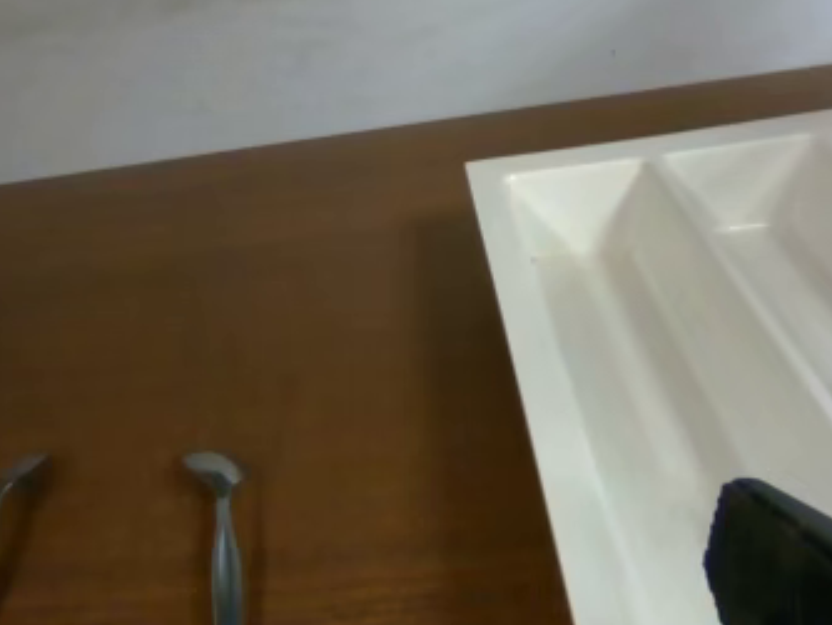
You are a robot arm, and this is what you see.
How far past the fingertips, in the pointing direction, is the shiny metal spoon @ [212, 466]?
A: 49.1 inches
B: 13.9 inches
C: 7.4 inches
D: 26.1 inches

C

is the gripper right of the thin metal utensil @ [13, 479]
A: Yes
B: No

A

Estimate how far the shiny metal spoon @ [212, 466] sits to the left or right of the gripper tips.
A: right: 1.9 inches
B: left: 1.9 inches

B

How far does the TCP still need to travel forward to reach the level of the thin metal utensil @ [13, 479]?
A: 10.9 inches
B: 7.8 inches

B

